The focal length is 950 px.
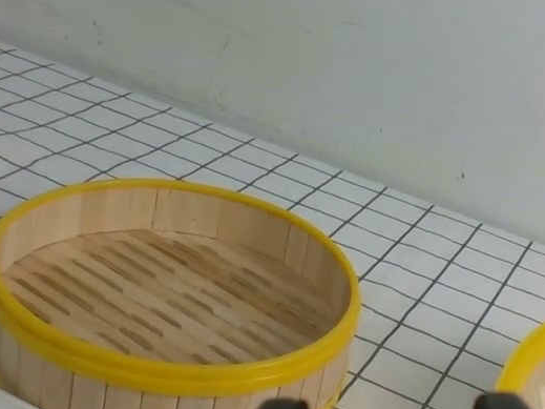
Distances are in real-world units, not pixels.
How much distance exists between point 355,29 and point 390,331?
0.323 meters

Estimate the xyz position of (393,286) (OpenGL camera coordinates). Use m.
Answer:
(0.093, -0.063, -0.727)

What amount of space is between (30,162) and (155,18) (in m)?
0.234

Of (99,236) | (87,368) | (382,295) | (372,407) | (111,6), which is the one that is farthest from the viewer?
(111,6)

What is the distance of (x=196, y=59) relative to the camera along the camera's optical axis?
0.971 metres

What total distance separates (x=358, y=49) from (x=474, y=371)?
35.5 cm

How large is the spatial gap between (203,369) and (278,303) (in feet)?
0.478

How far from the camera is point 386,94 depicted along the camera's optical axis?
87.9 cm

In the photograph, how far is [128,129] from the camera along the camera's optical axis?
0.923 metres

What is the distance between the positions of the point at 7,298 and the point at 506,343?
352 mm

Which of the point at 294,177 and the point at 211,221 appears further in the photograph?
the point at 294,177

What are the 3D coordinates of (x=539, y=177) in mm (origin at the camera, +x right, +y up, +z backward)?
(237, 24, -832)

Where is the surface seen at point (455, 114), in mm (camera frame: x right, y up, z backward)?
(165, 82, -852)

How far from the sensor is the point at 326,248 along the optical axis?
0.632m

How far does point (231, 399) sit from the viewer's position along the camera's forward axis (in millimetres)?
490

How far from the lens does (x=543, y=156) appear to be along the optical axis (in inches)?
32.42

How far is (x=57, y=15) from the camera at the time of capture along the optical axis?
103.7cm

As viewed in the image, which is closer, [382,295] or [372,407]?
[372,407]

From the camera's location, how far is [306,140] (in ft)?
3.080

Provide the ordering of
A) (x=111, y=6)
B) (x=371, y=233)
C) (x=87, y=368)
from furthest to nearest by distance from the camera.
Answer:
(x=111, y=6) → (x=371, y=233) → (x=87, y=368)

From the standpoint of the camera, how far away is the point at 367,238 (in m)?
0.796

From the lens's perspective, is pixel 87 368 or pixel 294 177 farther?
pixel 294 177

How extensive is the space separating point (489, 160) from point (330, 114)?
16.2 centimetres
